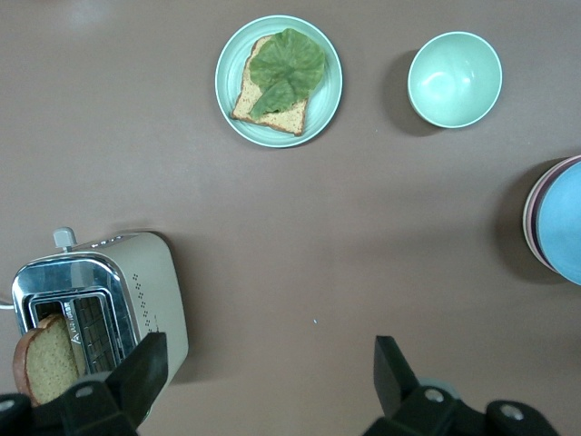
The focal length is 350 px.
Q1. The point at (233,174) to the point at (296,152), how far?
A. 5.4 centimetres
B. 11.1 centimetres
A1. B. 11.1 centimetres

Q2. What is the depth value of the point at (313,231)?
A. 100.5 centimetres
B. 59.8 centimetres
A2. B. 59.8 centimetres

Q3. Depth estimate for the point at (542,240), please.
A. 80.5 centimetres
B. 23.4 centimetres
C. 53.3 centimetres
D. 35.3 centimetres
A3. C. 53.3 centimetres

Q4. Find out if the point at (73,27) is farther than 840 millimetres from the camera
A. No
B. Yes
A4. A. No

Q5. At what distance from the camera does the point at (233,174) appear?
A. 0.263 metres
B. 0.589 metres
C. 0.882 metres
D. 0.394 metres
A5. B. 0.589 metres

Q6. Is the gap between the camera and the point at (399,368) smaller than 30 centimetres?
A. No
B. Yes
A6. B. Yes

